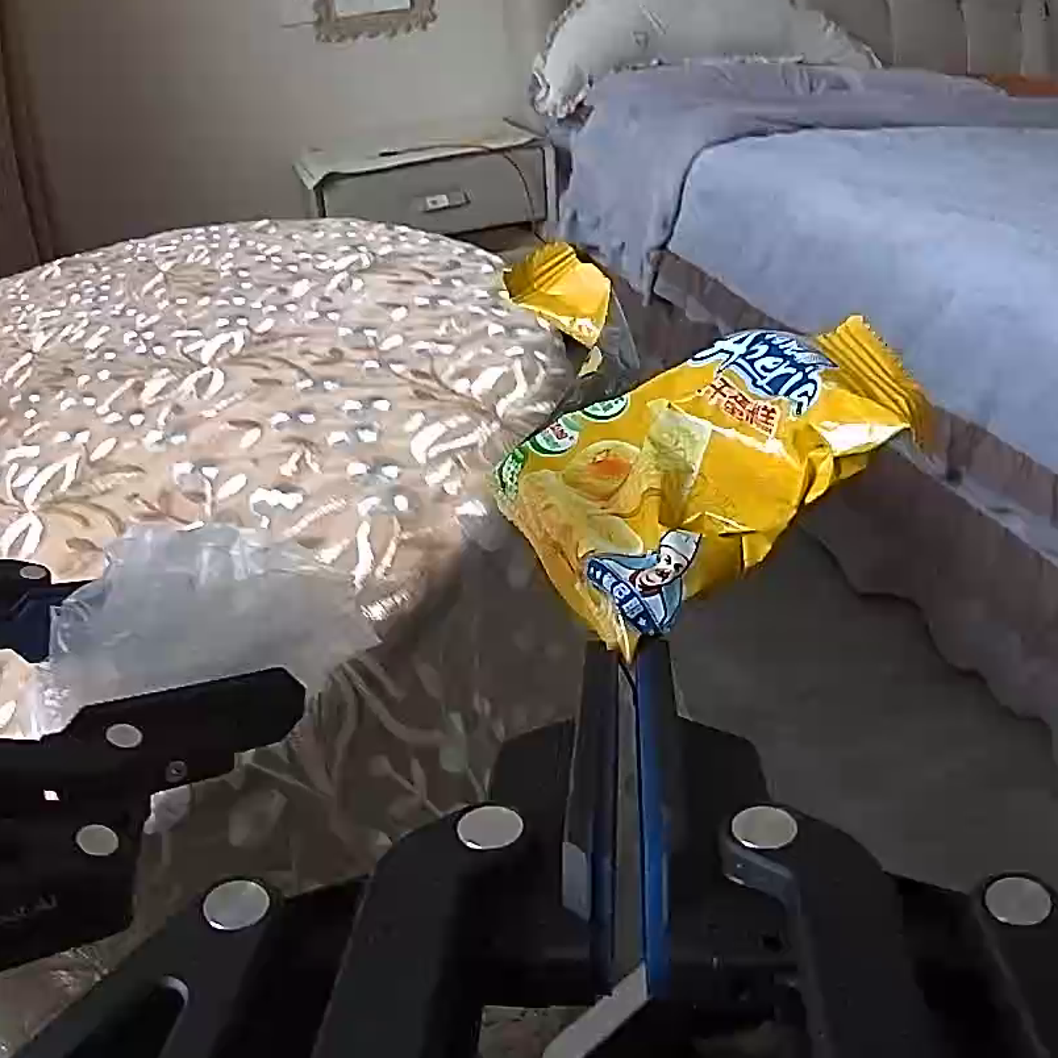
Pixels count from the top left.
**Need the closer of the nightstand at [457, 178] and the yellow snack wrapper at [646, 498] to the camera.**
Should be the yellow snack wrapper.

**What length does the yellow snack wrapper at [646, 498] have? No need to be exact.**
It measures roughly 7 centimetres.

